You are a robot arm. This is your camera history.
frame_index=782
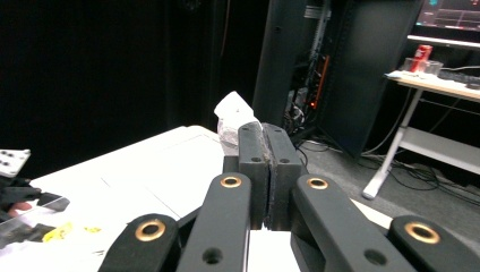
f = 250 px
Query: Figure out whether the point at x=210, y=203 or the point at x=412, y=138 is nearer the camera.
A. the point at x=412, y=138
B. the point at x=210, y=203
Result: B
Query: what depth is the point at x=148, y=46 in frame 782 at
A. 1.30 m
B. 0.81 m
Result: A
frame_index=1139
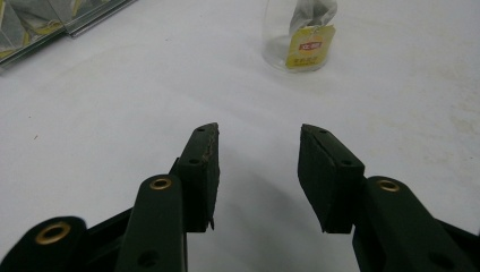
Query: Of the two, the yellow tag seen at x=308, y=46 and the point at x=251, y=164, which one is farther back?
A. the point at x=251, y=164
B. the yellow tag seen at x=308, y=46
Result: B
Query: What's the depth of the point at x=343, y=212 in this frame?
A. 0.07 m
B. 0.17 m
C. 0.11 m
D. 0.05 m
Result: A
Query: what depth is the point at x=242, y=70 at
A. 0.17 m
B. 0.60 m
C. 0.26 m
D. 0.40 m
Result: A
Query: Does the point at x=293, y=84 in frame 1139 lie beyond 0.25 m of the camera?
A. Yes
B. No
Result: B
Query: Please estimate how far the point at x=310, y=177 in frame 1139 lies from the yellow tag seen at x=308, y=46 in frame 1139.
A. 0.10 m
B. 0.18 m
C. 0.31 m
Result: A
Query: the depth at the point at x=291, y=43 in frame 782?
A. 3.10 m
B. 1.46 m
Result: B
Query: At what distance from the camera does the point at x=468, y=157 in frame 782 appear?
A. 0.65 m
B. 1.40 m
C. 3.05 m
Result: B
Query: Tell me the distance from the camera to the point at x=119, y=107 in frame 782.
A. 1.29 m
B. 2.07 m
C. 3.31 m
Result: A
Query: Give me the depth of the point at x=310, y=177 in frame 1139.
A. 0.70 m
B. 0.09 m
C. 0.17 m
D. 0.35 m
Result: B
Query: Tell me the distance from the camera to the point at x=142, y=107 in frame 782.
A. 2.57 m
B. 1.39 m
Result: B
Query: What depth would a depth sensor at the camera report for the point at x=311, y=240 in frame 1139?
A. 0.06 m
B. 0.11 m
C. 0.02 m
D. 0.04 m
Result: B
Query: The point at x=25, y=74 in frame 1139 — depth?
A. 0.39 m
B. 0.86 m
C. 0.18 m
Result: C
